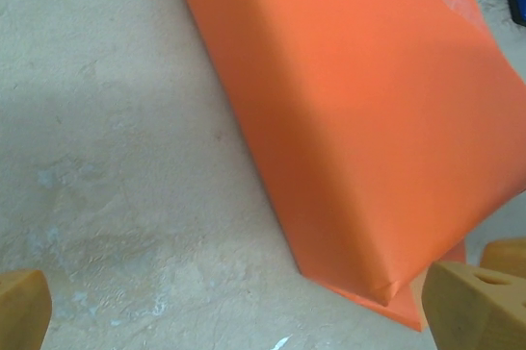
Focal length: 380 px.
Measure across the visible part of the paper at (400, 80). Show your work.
Real size ≈ 15.5 cm
Opposite edges: (248, 145), (494, 41)
Apparent size = √((494 - 248)² + (145 - 41)²) = 267 px
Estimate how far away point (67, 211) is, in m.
0.18
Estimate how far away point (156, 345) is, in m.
0.18
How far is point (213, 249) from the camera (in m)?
0.20
